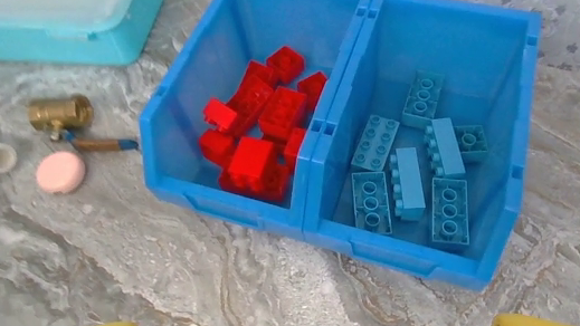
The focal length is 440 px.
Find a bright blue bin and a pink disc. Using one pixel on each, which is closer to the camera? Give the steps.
Bright blue bin: pixel (336, 229), depth ≈ 36.1 cm
Pink disc: pixel (62, 171), depth ≈ 45.5 cm
Compare the depths: 36.1 < 45.5
Answer: bright blue bin
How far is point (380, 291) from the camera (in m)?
0.389
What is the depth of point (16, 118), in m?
0.520
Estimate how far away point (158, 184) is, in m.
0.393
